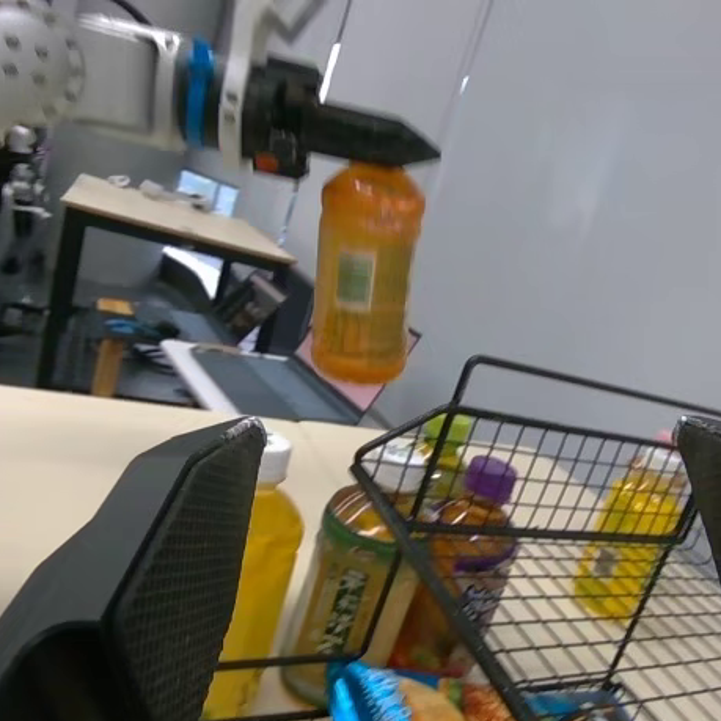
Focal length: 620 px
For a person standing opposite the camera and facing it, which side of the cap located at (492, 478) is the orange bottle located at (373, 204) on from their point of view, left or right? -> right
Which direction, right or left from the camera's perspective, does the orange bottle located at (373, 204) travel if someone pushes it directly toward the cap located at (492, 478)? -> right
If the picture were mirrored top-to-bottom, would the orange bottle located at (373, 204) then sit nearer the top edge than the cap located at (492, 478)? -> no
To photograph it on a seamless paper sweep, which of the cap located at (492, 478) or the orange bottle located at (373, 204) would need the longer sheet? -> the orange bottle
